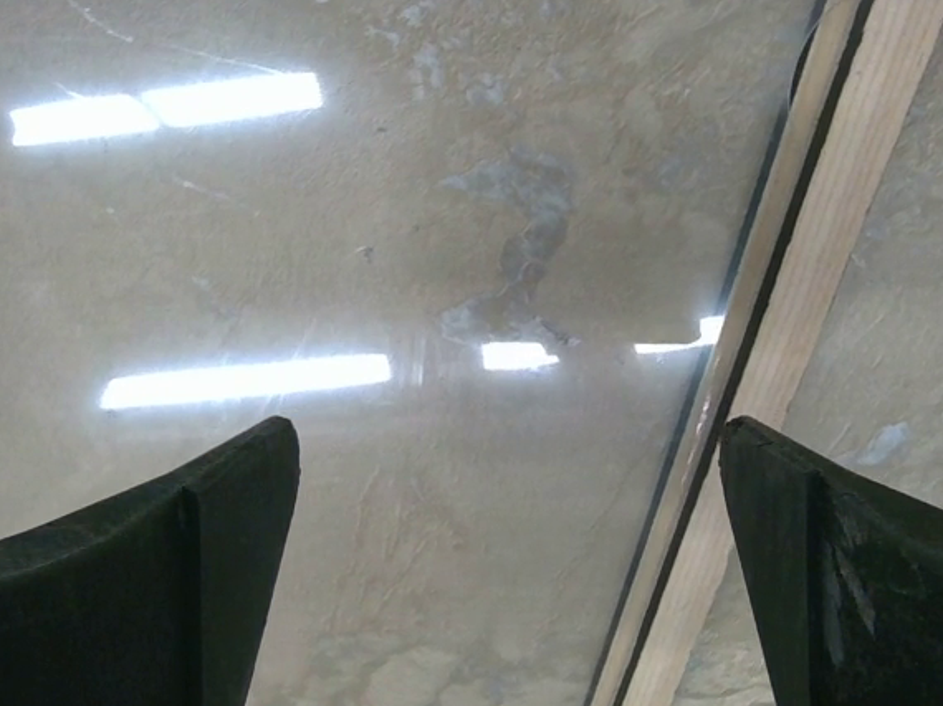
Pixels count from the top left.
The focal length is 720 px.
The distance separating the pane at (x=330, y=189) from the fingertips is 7.8 cm.
